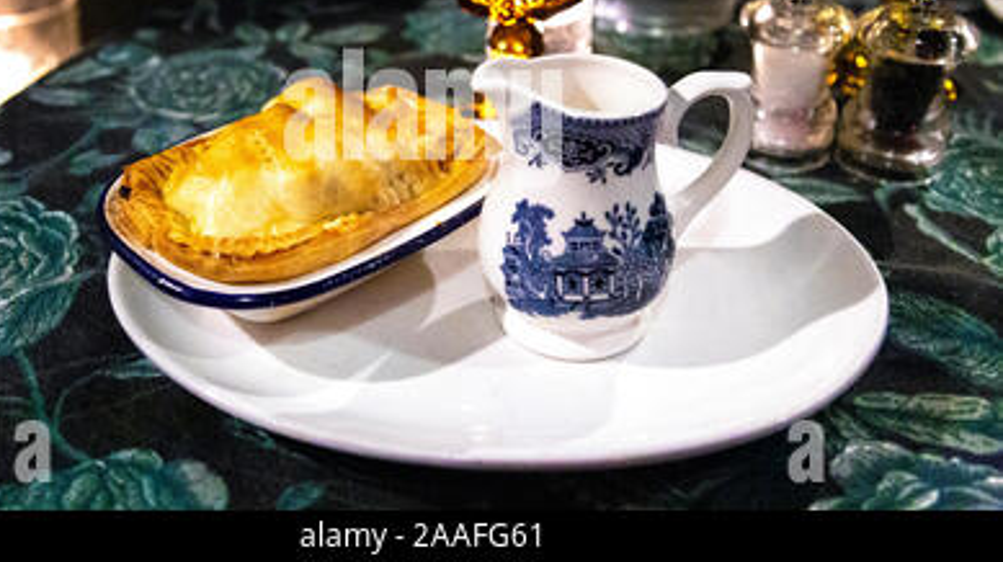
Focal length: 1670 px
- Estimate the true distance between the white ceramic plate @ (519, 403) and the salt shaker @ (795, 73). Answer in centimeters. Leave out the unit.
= 26.4
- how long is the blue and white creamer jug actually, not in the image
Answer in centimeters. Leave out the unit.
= 10.9
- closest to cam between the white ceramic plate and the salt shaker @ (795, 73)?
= white ceramic plate
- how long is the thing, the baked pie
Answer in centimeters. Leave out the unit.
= 14.4
